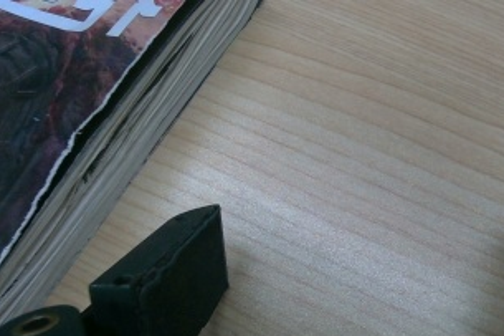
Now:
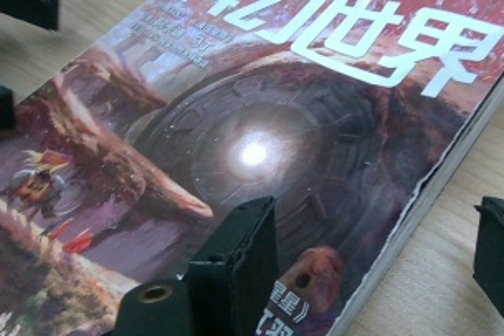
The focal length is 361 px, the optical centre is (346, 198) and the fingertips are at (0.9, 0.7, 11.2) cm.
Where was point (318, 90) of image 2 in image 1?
[2, 43]
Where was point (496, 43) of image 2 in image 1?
out of view
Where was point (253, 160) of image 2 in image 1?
out of view
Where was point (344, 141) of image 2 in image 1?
[20, 98]
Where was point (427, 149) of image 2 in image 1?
[96, 94]
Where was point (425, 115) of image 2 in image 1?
[103, 56]
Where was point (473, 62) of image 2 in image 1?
out of view
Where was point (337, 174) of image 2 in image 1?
[4, 137]
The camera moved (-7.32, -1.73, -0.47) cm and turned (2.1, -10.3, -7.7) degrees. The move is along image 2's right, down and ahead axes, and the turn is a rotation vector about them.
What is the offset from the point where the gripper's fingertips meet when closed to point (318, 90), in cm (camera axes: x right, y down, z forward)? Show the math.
Same point in image 1: (2, 43)
Lens distortion: small
Without the rotation = (2, 43) rotated by (-2.1, 10.3, 7.7) degrees = (131, 43)
Disparity in x = 131 - 318 = -187 px
Pixels from centre = 131 - 346 = -215 px
Depth = (focal length * move right - pixels from centre * move ahead) / disparity = (361 * (-7.32) - (-215) * (-0.47)) / (-187) = (-2642.52 - 101.05) / (-187) = -2743.57 / (-187) = 14.7 cm
Right of the camera = (x - centre x) * depth / focal length = (318 - 346) * 14.7 / 361 = -1.1 cm
Down from the camera = (y - centre y) * depth / focal length = (90 - 198) * 14.7 / 361 = -4.4 cm
From the fingertips = (right, down, depth) - fingertips = (-1.1, -4.4, 14.7) - (0.9, 0.7, 11.2) = (-2.0, -5.1, 3.5) cm
Between the fingers? no
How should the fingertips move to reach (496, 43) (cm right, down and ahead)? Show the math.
Same point in image 1: out of view, so can't triangulate
Estimated depth ≈ 12.9 cm
Right of the camera = (x - centre x) * depth / focal length = (496 - 346) * 12.9 / 361 = 5.4 cm
Down from the camera = (y - centre y) * depth / focal length = (43 - 198) * 12.9 / 361 = -5.5 cm
From the fingertips = (right, down, depth) - fingertips = (5.4, -5.5, 12.9) - (0.9, 0.7, 11.2) = (4.5, -6.2, 1.7) cm
Between the fingers? no
